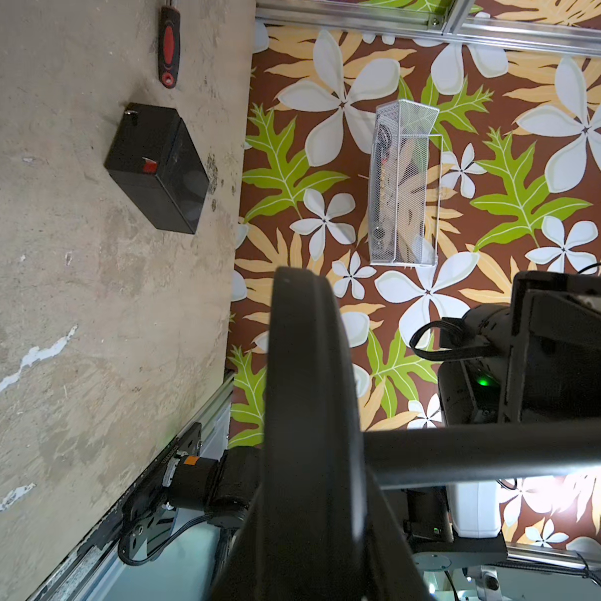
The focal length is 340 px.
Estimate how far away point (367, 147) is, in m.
0.726
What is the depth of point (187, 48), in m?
0.403
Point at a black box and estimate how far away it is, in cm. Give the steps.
Location: (154, 166)
Endpoints: (144, 215), (176, 111)
Span in pixels = sqrt((176 - 144)**2 + (215 - 111)**2) = 109 px
Physical span ~ 9.9 cm
Depth = focal length * physical span / span in pixels = 340 * 9.9 / 109 = 30.9 cm
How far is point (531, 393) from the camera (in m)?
0.182
